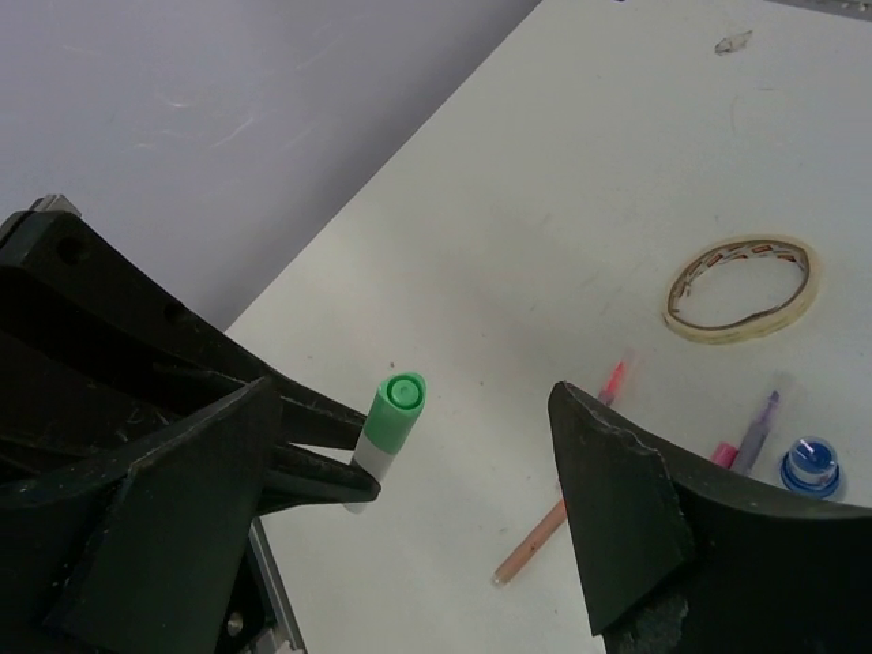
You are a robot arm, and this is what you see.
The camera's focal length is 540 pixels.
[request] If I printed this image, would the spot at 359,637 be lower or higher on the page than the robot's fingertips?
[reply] lower
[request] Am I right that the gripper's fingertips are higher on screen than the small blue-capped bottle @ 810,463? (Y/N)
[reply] Y
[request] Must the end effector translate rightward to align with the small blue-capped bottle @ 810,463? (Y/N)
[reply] Y
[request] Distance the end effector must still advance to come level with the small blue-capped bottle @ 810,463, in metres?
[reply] 0.018 metres
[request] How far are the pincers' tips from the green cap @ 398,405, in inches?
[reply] 0.8 inches
